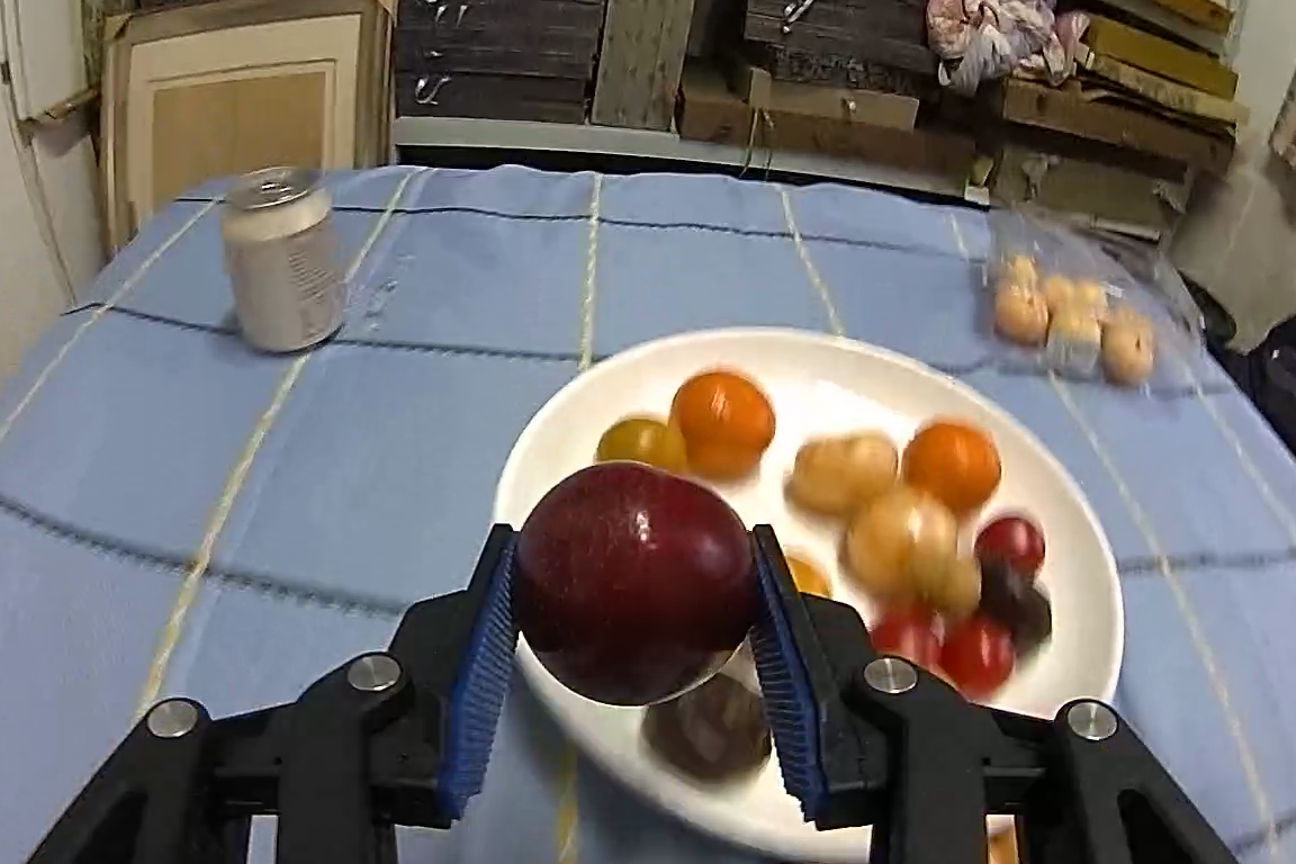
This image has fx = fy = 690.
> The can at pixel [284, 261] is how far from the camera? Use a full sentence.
Seen from the camera, the can at pixel [284, 261] lies at a depth of 32.0 centimetres.
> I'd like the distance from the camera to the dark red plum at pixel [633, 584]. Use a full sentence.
Measured from the camera, the dark red plum at pixel [633, 584] is 9.3 centimetres away.
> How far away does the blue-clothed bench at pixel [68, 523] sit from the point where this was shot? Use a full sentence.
The distance between the lens and the blue-clothed bench at pixel [68, 523] is 23.1 centimetres.
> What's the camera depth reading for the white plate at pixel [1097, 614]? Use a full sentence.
From the lens, the white plate at pixel [1097, 614] is about 22.2 centimetres away.
